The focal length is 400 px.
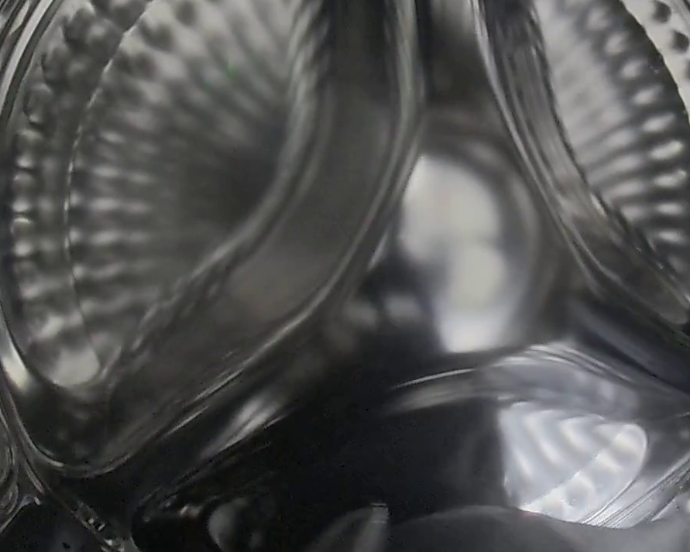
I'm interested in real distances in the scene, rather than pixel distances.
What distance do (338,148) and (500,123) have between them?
0.065 m

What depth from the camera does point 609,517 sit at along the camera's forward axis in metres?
0.216

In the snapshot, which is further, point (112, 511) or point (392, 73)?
point (112, 511)

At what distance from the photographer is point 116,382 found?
0.177 metres

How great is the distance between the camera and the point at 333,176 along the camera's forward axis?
0.487ft

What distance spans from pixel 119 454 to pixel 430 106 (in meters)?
0.213

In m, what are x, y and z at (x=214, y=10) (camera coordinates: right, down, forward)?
(-0.062, -0.116, 0.161)

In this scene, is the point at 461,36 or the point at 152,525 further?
the point at 152,525

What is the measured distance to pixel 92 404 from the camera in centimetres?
18.0

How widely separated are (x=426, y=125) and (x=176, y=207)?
10.6 cm

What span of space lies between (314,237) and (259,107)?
0.194ft

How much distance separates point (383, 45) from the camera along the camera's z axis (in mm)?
144

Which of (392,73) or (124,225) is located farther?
(124,225)

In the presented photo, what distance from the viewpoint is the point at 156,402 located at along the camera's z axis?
0.581ft

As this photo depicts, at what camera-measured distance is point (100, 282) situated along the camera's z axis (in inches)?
6.75

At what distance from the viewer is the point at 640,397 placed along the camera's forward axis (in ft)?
0.637

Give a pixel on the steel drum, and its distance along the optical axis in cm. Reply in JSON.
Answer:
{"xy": [159, 141], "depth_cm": 16.5}

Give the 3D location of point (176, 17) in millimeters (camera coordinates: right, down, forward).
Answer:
(-80, -114, 162)
